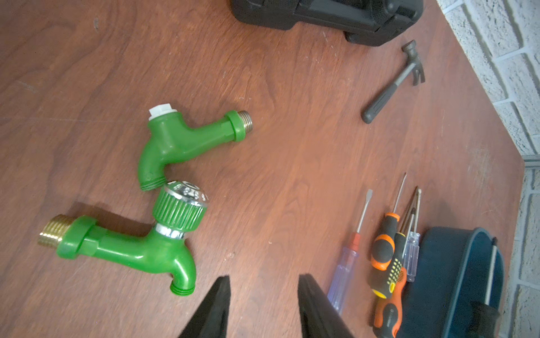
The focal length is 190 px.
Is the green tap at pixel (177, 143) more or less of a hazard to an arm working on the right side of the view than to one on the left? less
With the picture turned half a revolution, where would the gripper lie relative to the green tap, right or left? left
